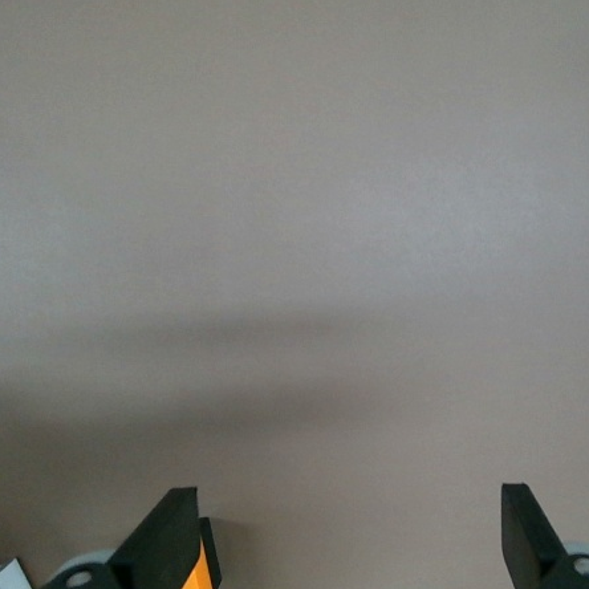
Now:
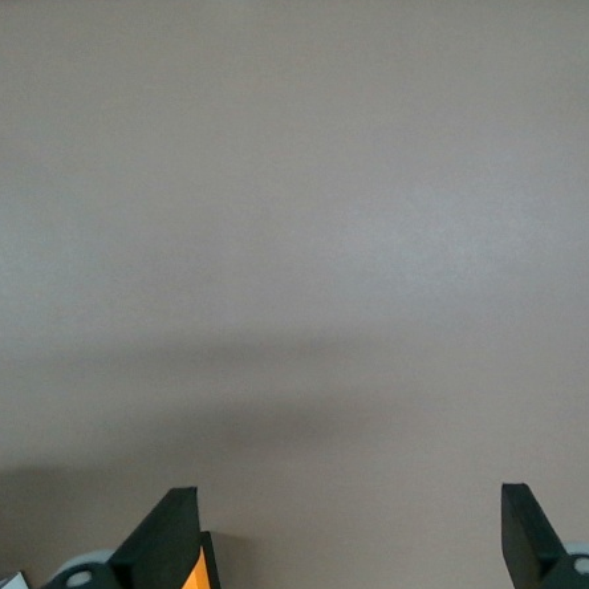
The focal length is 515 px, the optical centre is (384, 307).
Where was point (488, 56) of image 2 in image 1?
[500, 15]
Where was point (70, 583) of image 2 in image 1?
on the gripper
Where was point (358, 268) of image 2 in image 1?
[361, 245]
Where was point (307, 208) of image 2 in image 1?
[306, 181]
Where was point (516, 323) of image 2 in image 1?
[527, 302]
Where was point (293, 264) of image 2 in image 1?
[292, 241]
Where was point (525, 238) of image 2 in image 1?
[538, 212]
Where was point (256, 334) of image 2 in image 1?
[254, 315]
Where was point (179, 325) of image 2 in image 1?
[174, 305]
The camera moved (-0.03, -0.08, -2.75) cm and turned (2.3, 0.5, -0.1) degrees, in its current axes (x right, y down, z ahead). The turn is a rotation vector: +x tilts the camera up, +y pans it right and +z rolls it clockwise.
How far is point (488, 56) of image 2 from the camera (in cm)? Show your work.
In image 1: (500, 15)
Lens distortion: small
Without the rotation = (500, 15) rotated by (-2.3, -0.5, 0.1) degrees = (493, 42)
Shift in y = 42 - 56 = -14 px
Pixels from centre = 42 - 307 = -265 px
Depth = (focal length · move down - pixels from centre · move ahead) / shift = (515 · (-0.08) - (-265) · (-2.75)) / (-14) = (-41.2 - 728.75) / (-14) = -769.95 / (-14) = 55.0 cm
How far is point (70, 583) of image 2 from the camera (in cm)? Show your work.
In image 1: it moves with the camera, so can't triangulate
Depth by eye ≈ 10.2 cm
